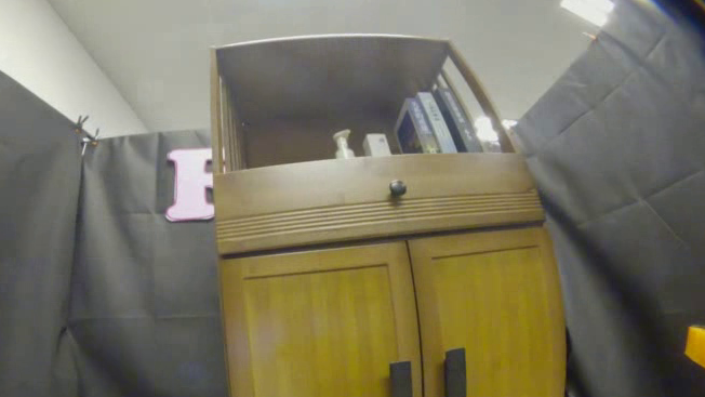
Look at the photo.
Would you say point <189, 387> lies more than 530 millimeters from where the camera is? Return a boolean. True
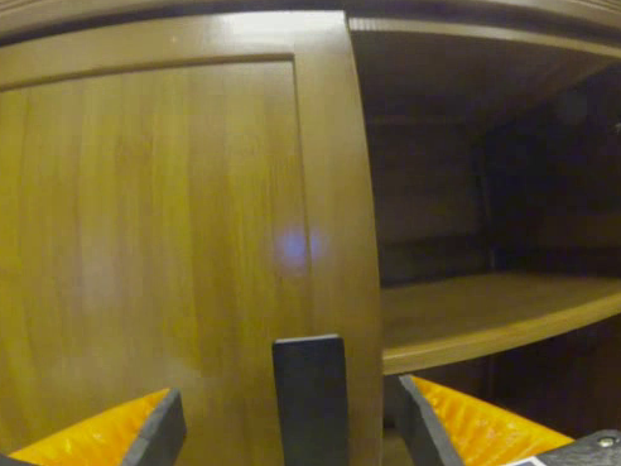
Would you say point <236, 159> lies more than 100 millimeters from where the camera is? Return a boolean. True
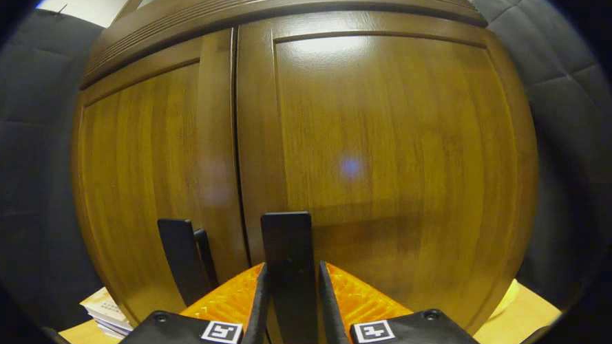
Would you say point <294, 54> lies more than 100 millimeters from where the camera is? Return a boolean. True
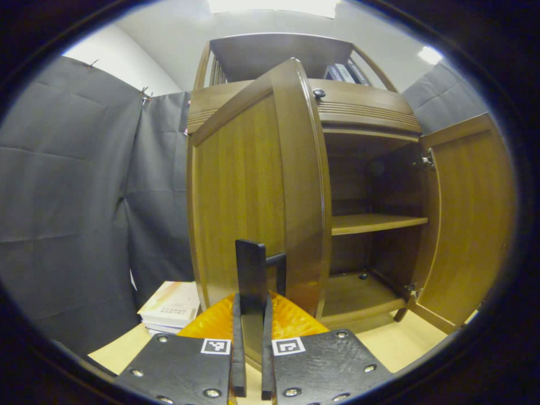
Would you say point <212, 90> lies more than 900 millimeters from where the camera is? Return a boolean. False
